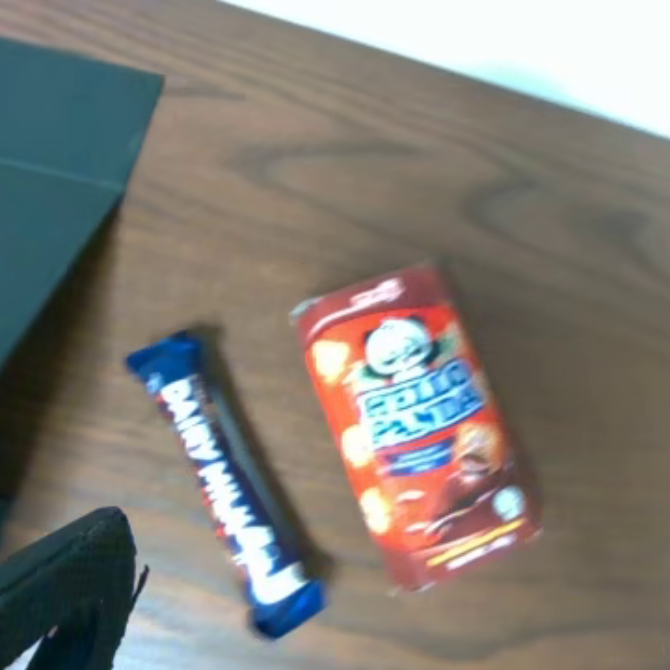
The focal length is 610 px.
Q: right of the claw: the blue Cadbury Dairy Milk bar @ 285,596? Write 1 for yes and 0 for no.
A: 0
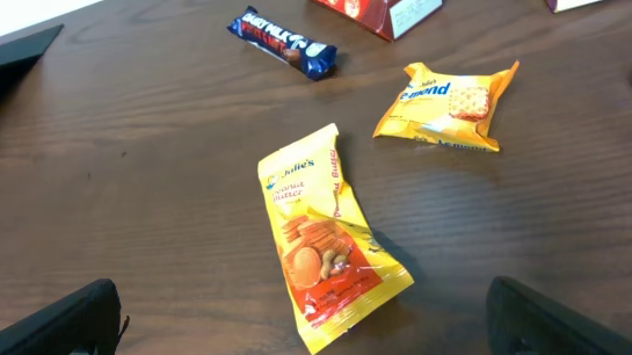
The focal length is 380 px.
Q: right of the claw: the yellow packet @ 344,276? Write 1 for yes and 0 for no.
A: 1
